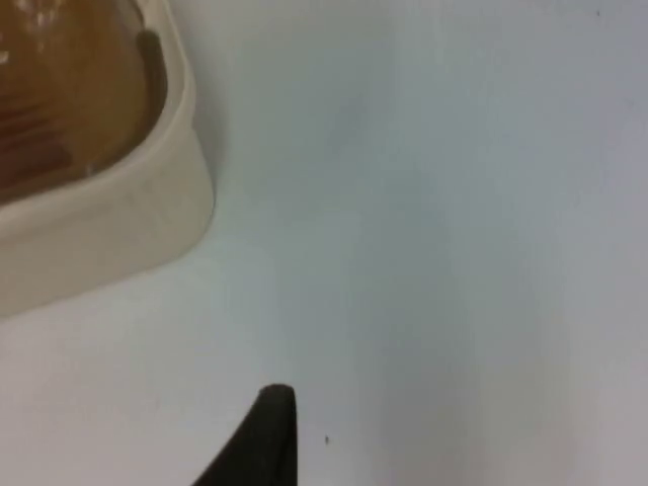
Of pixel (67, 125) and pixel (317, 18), pixel (67, 125) is higher.
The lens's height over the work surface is thirty-nine centimetres.
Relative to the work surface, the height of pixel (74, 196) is thirteen centimetres.
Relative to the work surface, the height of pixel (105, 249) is six centimetres.
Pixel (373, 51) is zero centimetres above the work surface.
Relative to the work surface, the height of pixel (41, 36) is eighteen centimetres.
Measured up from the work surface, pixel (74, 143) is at fifteen centimetres.
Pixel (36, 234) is ten centimetres above the work surface.
